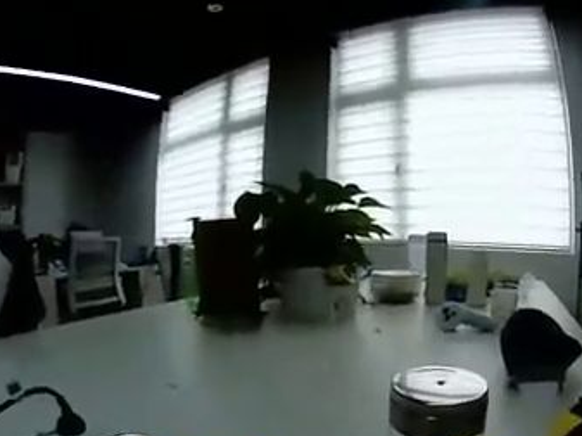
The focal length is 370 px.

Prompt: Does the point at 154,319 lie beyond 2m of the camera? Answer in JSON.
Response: {"result": false}

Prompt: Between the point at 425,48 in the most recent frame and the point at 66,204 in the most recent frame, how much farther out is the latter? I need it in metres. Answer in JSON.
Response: {"result_m": 2.12}

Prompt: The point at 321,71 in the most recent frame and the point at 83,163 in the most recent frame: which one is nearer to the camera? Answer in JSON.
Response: {"result": "point at 321,71 in the most recent frame"}

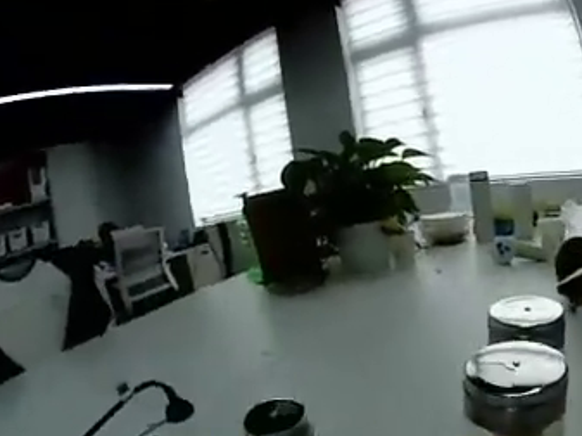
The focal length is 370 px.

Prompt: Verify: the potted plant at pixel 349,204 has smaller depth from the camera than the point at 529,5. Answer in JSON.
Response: {"result": true}

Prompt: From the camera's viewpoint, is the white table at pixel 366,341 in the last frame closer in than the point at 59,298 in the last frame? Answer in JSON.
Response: {"result": true}

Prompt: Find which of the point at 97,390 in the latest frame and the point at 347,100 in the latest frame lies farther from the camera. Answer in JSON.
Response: {"result": "point at 347,100 in the latest frame"}

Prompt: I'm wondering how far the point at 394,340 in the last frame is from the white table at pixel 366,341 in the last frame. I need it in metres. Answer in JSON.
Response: {"result_m": 0.04}

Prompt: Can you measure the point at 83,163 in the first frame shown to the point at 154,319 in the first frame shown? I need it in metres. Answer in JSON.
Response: {"result_m": 4.91}

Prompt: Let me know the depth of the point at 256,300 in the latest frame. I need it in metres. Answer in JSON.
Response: {"result_m": 0.88}

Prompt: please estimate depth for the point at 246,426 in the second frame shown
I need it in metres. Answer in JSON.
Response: {"result_m": 0.20}

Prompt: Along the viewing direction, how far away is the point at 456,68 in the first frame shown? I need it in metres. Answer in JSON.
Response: {"result_m": 2.25}

